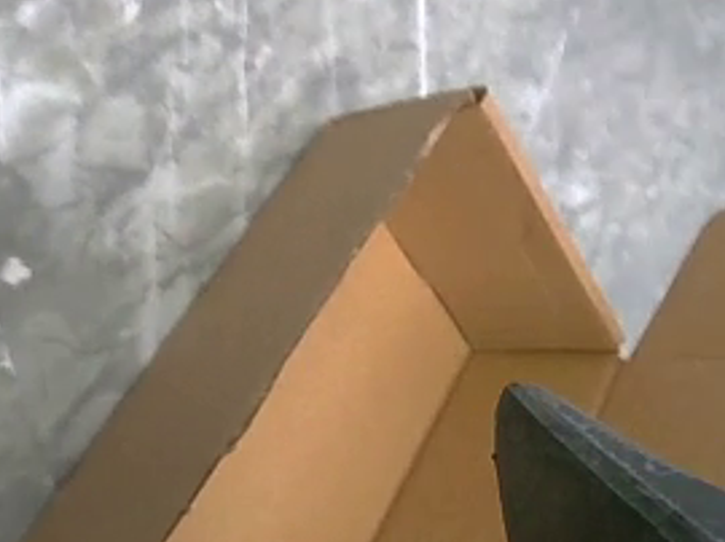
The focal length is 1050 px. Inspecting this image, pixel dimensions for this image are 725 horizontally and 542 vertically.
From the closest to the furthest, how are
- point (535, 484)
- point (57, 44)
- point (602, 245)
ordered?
1. point (535, 484)
2. point (57, 44)
3. point (602, 245)

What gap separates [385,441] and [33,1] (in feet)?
0.501

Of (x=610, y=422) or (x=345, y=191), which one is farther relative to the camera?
(x=610, y=422)

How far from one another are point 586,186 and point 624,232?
30mm

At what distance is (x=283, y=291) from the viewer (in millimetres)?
229

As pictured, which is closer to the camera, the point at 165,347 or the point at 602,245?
the point at 165,347

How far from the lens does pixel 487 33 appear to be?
1.165 feet

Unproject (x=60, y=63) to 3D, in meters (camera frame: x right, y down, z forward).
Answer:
(-0.067, -0.046, 0.226)

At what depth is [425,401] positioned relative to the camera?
0.314 m

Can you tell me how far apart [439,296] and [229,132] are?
8.8cm

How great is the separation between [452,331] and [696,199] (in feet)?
0.612

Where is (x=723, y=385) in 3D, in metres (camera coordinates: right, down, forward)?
(0.088, 0.028, 0.268)

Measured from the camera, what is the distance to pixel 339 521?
282 millimetres

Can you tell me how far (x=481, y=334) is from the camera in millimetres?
322

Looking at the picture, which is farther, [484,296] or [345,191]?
[484,296]

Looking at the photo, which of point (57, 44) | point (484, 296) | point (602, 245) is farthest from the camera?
point (602, 245)

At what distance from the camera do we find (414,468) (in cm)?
30.5

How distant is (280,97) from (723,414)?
0.135 m

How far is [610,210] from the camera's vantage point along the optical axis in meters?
0.407

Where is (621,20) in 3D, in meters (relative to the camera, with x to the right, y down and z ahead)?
(0.101, -0.099, 0.427)

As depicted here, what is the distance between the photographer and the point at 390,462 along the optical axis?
0.982 ft

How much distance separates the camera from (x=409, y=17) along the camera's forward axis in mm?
323

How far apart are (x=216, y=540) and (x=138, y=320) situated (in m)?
0.057
